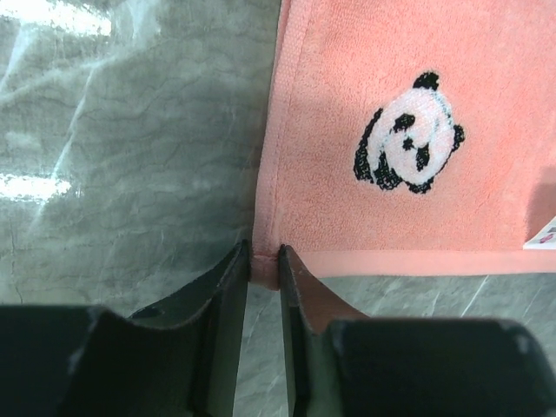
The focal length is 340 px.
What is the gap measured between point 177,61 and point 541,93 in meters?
0.190

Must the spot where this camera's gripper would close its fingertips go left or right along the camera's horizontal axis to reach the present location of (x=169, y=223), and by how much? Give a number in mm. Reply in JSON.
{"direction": "left", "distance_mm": 37}

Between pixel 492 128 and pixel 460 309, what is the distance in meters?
0.130

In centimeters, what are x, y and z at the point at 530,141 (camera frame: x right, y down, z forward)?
(14.5, -4.0, 19.2)

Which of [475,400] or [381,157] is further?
[381,157]

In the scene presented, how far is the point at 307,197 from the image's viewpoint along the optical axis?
0.489 feet

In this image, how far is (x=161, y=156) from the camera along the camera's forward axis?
12.7 centimetres

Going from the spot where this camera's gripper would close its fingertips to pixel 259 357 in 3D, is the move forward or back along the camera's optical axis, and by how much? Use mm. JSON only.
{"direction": "forward", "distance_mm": 29}

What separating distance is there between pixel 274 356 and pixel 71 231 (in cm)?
11.8

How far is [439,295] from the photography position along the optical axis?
0.729 ft

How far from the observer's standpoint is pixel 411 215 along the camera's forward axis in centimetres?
17.7

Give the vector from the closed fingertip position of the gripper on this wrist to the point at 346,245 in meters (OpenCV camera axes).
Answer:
(0.040, -0.001, 0.017)

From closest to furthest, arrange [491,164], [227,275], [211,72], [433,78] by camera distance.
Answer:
[227,275] → [211,72] → [433,78] → [491,164]

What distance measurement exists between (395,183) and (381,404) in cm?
14.7

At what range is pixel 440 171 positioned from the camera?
173mm

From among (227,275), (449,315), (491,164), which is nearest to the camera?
(227,275)

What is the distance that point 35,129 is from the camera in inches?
4.27

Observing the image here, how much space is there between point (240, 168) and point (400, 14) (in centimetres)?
9.1

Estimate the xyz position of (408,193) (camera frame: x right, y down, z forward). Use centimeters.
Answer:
(6.6, -0.9, 17.0)

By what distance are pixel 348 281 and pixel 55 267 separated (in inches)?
5.37

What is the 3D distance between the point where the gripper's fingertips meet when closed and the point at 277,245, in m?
0.007

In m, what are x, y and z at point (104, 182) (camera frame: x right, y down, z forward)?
(-0.062, -0.010, 0.122)

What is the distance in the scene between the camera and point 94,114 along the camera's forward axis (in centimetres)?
11.4

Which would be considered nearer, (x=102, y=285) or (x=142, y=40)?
(x=142, y=40)

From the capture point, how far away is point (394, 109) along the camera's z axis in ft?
0.492

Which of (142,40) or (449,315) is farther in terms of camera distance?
(449,315)

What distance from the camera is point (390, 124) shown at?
0.152m
